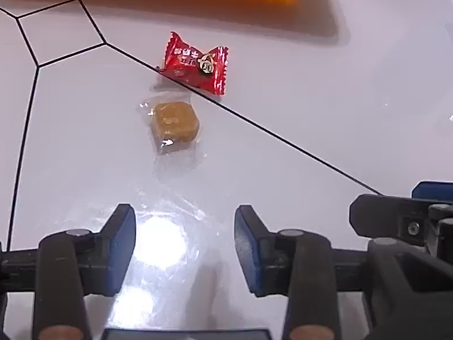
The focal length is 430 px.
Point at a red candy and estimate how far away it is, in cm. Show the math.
Pixel: (196, 68)
Edges: (165, 54), (225, 72)
Size in pixels = √((225 − 165)² + (72 − 54)²) = 63 px
Physical size ≈ 3.7 cm
Depth = focal length × physical size / size in pixels = 430 × 3.7 / 63 = 25.3 cm
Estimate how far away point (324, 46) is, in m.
0.299
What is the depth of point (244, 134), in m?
0.246
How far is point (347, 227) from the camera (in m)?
0.225
